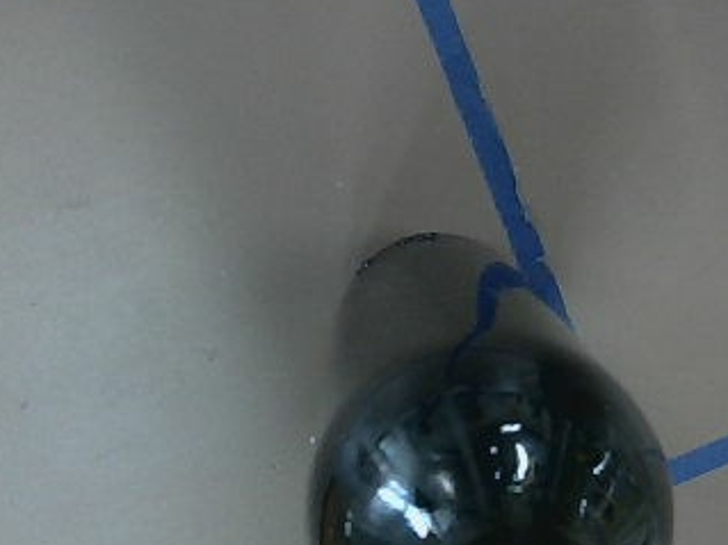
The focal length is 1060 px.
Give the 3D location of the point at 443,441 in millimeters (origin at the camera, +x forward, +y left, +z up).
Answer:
(192, -15, -31)

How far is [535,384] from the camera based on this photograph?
198 mm

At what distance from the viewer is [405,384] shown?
0.668 feet

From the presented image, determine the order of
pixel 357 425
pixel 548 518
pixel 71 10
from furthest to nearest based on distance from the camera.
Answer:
pixel 71 10 → pixel 357 425 → pixel 548 518

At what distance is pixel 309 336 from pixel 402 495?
168mm

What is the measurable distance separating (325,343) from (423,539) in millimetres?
175

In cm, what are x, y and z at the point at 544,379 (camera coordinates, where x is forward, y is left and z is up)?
(19.9, -3.4, -2.0)

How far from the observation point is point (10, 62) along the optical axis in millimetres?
334

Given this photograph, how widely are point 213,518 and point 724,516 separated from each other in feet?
0.592

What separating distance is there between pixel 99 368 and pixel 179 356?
26 mm

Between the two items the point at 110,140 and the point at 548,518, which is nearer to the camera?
the point at 548,518

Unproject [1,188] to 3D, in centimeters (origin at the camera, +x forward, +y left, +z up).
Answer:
(34.1, 11.4, 2.6)

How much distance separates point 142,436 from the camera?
359 millimetres

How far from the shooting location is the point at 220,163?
341 millimetres

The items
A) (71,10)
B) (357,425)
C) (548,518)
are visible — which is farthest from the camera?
(71,10)

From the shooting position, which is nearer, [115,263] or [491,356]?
[491,356]

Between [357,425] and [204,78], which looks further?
[204,78]

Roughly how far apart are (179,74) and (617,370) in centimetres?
17.4

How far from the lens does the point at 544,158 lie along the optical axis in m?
0.342

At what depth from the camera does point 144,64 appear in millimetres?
334

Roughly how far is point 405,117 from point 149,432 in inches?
5.32

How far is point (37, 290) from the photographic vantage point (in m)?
0.348

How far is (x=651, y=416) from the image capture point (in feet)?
1.184
